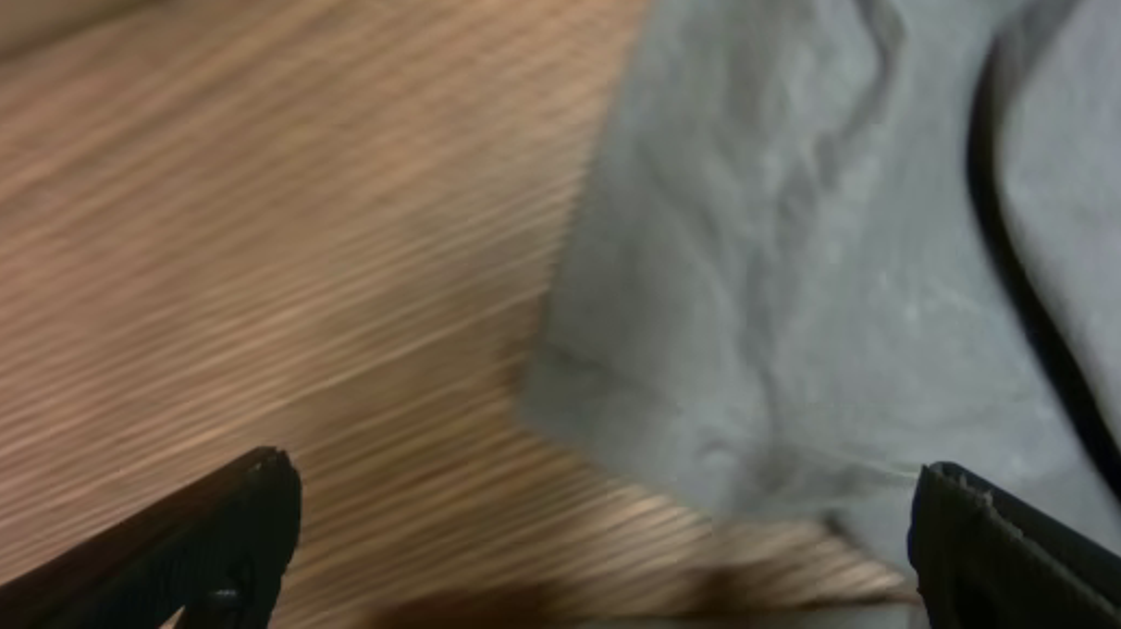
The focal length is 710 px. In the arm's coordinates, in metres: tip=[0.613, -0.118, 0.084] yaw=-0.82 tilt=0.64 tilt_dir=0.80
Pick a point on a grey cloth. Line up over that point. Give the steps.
Grey cloth: at (784, 355)
Spot straight below the gripper: (617, 434)
Offset right in the image ≈ 0.044 m
Offset up in the image ≈ 0.021 m
Image right, in the arm's axes = (cos(yaw), sin(yaw)) = (cos(-0.82), sin(-0.82)) = (0.682, -0.731)
Image up, in the arm's axes = (-sin(yaw), cos(yaw)) = (0.731, 0.682)
Move = offset right · image right + offset up · image up = 0.044 · (0.682, -0.731) + 0.021 · (0.731, 0.682) = (0.045, -0.018) m
Target = tip + move = (0.613, -0.118) + (0.045, -0.018) = (0.658, -0.136) m
Distance to move = √(0.045² + (-0.018)²) = 0.048 m
Already lined up (within 0.02 m)? 0.048 ≥ 0.02, so no
